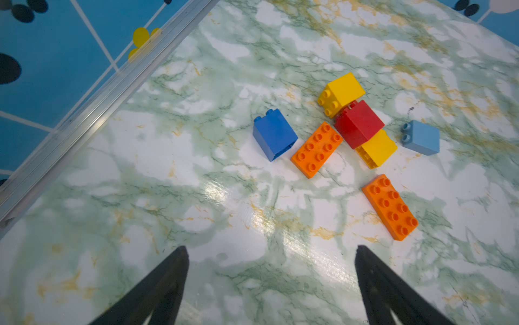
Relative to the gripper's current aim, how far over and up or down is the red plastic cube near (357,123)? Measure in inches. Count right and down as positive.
(4.1, -0.8)
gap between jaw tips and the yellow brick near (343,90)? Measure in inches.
7.7
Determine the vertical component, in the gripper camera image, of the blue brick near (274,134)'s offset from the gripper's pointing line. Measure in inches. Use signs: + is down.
-0.7
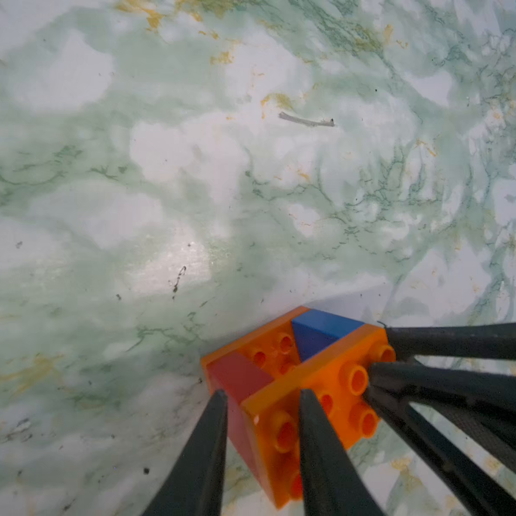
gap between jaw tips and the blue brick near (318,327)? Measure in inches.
2.1
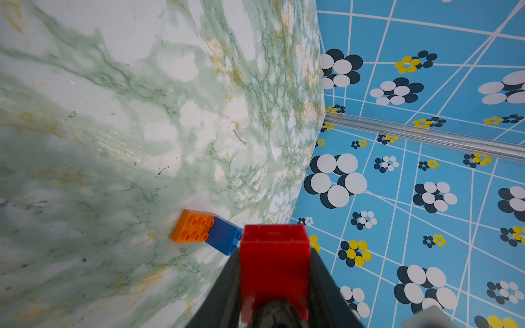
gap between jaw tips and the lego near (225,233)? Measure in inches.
6.3
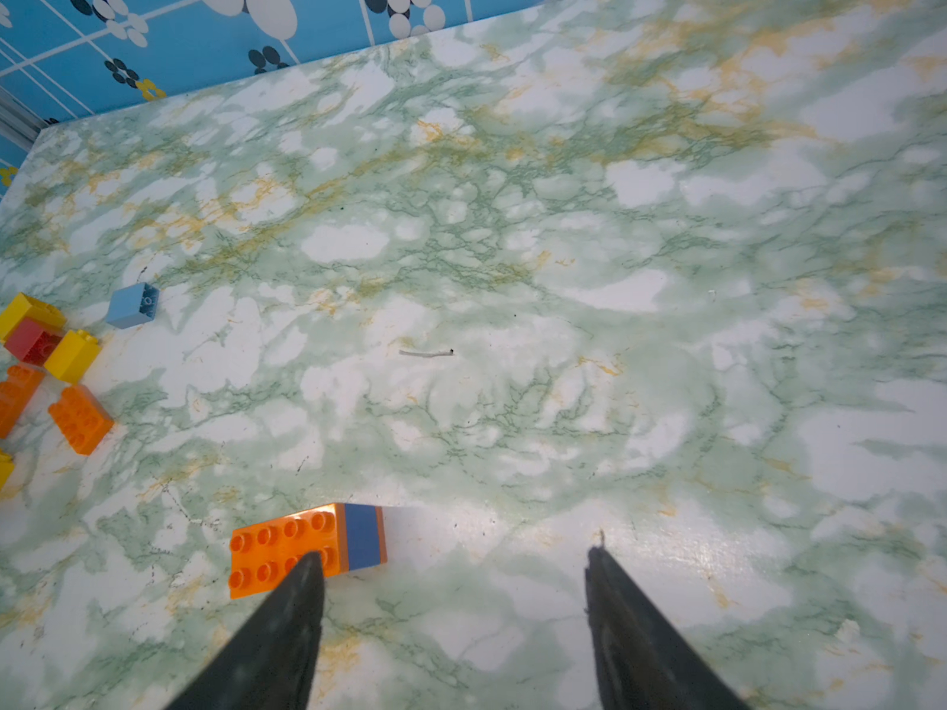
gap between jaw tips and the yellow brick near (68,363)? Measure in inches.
17.0
